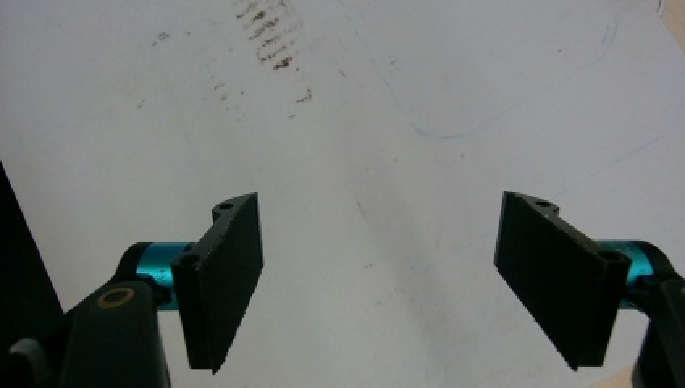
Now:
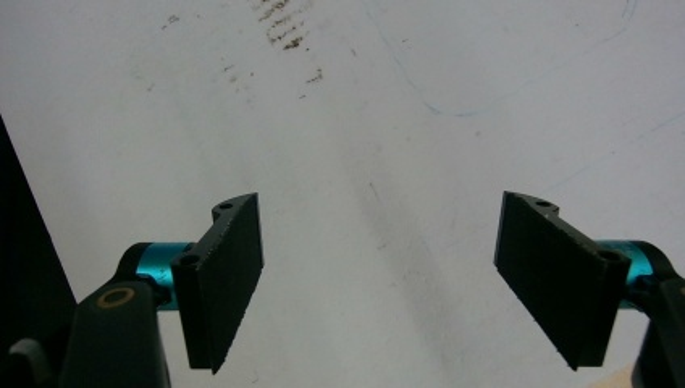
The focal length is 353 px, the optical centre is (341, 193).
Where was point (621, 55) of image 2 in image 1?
[601, 81]
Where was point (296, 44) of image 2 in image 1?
[286, 64]
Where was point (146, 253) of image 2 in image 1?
on the gripper
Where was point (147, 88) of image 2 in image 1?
[137, 105]
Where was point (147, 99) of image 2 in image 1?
[137, 116]
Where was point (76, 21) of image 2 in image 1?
[65, 36]
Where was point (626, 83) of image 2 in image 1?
[605, 108]
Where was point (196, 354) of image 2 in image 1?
on the gripper
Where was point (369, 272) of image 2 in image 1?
[356, 290]
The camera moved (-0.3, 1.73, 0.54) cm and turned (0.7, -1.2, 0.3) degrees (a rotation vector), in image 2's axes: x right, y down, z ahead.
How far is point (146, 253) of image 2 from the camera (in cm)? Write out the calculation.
Same point in image 1: it moves with the camera, so can't triangulate
Estimated depth ≈ 7.7 cm
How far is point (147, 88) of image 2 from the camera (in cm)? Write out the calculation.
Same point in image 1: (137, 105)
Lens distortion: small
With the camera's turn undone = (137, 105) rotated by (-0.7, 1.2, -0.3) degrees = (147, 112)
Parallax in y = 112 - 88 = 24 px
Pixels from centre = 112 - 193 = -81 px
Depth = (focal length · move down - pixels from centre · move ahead) / parallax = (353 · 1.73 - (-81) · 0.54) / 24 = (610.69 - (-43.74)) / 24 = 654.43 / 24 = 27.3 cm
